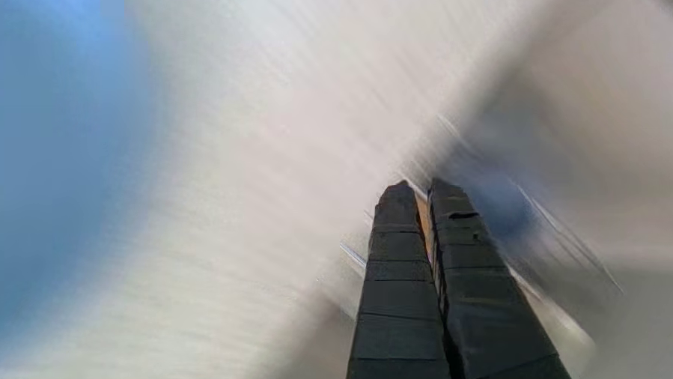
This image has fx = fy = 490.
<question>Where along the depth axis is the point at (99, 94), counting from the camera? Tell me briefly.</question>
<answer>The point at (99, 94) sits about 22.8cm away.</answer>
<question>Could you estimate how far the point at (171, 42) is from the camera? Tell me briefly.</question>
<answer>Estimated at 23.8cm.</answer>
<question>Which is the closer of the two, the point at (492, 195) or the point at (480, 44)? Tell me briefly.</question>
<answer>The nearer one is the point at (480, 44).</answer>
